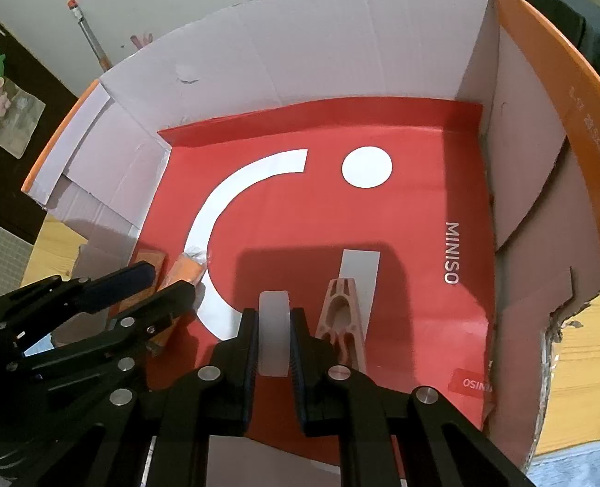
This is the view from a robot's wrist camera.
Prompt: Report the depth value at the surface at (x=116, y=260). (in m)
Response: 0.204 m

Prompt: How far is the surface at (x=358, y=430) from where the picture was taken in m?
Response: 0.055 m

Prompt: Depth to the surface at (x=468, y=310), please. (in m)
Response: 0.119 m

